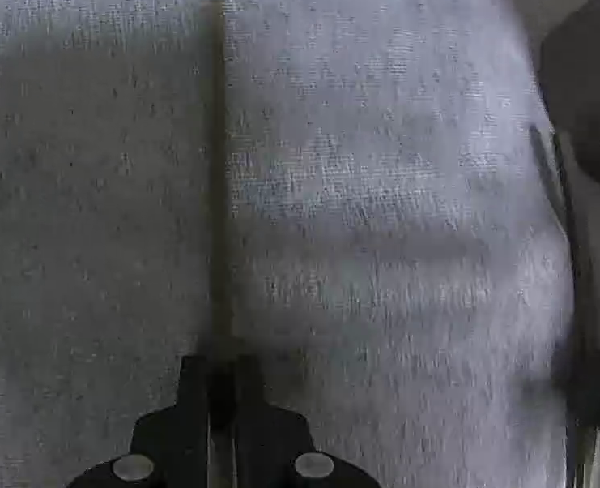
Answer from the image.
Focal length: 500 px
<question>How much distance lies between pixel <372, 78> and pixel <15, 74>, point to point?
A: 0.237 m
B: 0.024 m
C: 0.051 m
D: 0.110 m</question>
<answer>D</answer>
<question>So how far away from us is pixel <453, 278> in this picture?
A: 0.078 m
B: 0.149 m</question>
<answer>B</answer>
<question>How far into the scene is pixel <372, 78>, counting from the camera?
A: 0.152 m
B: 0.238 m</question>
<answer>A</answer>
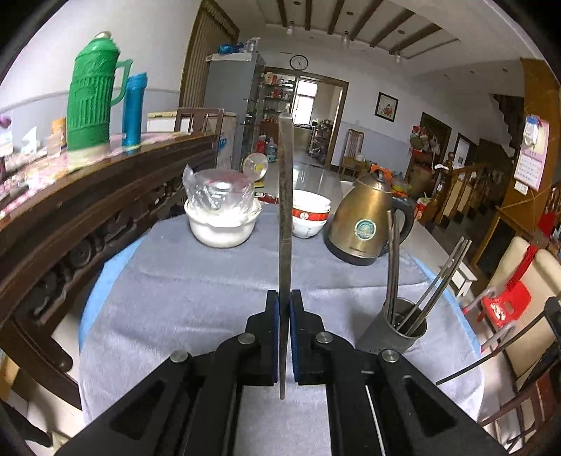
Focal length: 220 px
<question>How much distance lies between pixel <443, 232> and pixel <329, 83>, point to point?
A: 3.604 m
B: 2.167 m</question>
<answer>A</answer>
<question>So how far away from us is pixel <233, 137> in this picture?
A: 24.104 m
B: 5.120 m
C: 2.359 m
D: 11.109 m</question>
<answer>C</answer>
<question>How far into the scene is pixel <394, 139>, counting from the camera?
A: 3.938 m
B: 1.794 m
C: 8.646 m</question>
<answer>A</answer>
